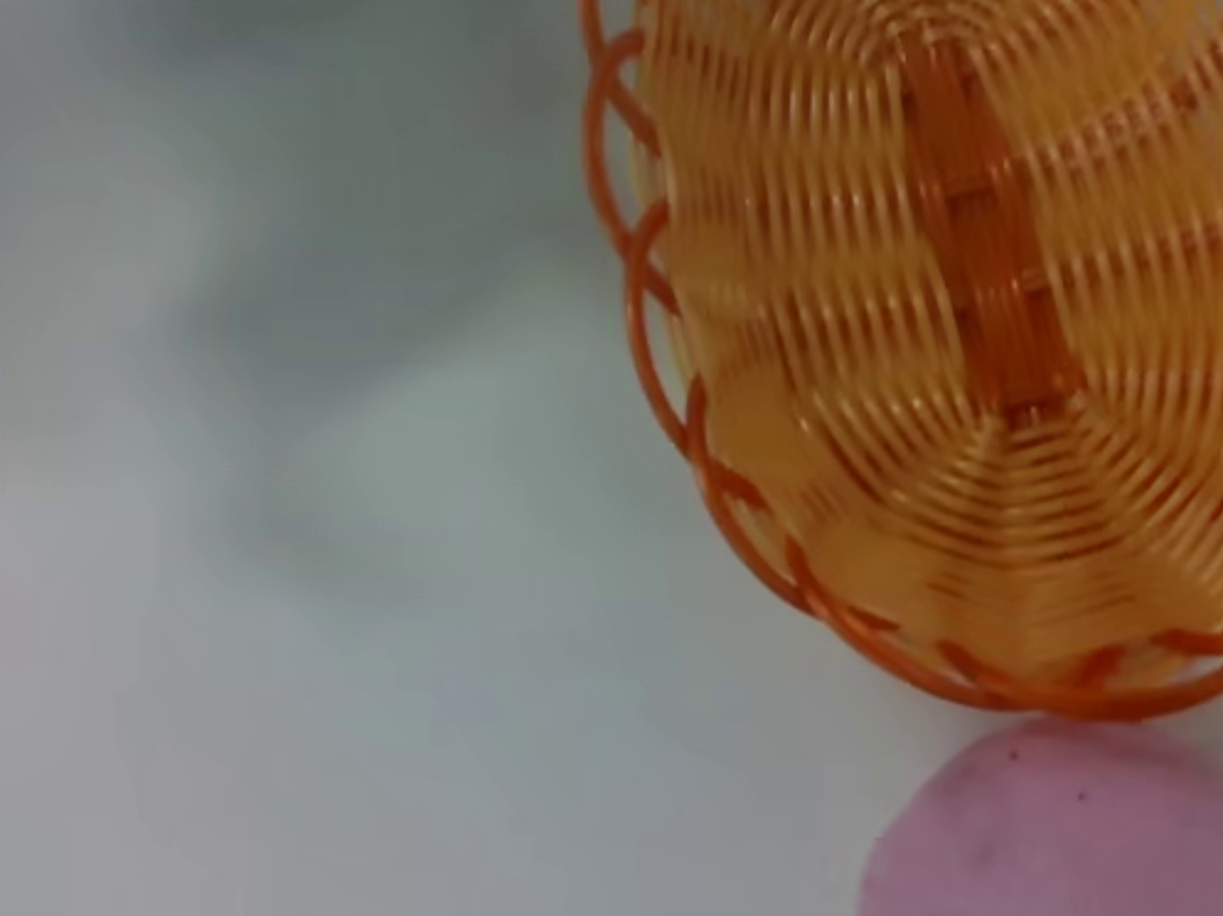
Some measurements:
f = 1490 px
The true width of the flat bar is 0.8 in.
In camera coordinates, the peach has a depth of 7.4 in.
